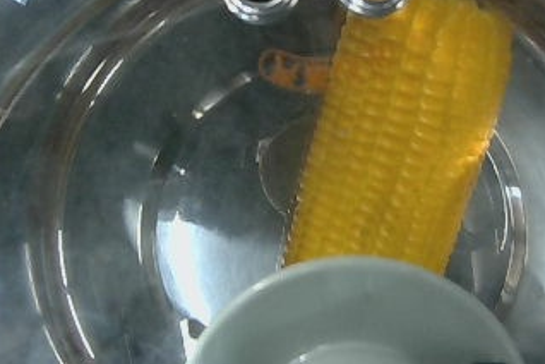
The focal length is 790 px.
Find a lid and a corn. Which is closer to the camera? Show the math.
Lid: pixel (48, 222), depth ≈ 25.4 cm
Corn: pixel (415, 119), depth ≈ 21.6 cm
Comparison: 21.6 < 25.4
Closer: corn
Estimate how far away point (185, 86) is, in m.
0.266
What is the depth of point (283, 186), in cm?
28.6
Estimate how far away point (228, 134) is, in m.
0.280
